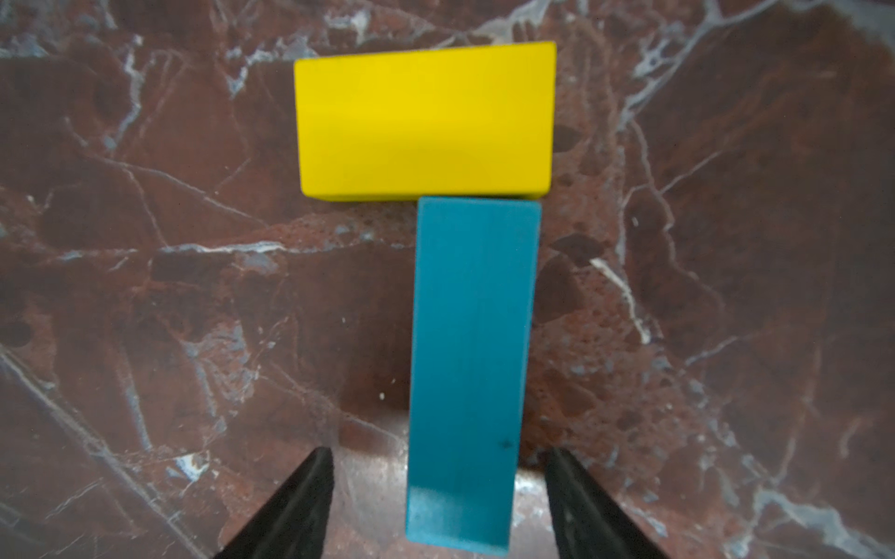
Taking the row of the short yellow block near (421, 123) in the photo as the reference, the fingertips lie below it.
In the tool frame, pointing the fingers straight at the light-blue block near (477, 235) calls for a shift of 0.8 centimetres right and 6.3 centimetres up.
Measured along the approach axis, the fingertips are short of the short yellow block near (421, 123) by 1.6 centimetres.
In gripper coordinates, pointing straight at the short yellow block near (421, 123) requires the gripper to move up.
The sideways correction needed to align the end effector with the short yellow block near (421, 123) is 0.5 centimetres left.
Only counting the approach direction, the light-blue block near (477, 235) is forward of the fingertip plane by 0.9 centimetres.
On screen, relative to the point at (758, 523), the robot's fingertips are higher.
